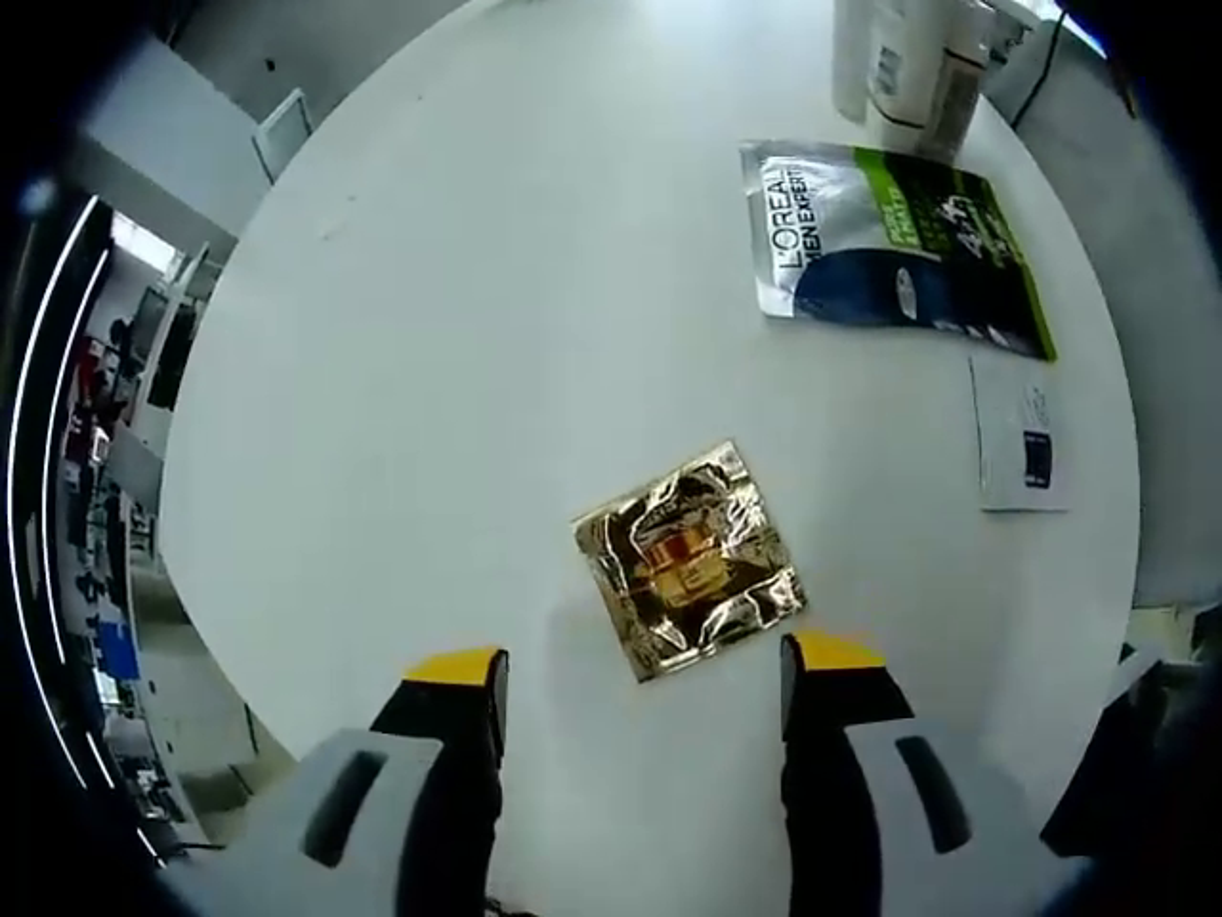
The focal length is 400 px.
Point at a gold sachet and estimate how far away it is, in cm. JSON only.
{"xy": [690, 558], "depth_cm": 13.1}
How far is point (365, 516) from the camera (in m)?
0.17
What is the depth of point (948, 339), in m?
0.12
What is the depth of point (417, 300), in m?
0.19
